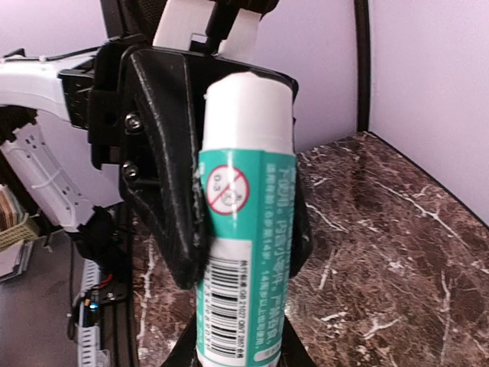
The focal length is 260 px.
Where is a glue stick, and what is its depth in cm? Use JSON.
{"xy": [247, 158], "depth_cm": 5.1}
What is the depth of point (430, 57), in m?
0.42
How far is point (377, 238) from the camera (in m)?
0.43
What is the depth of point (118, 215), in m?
0.64
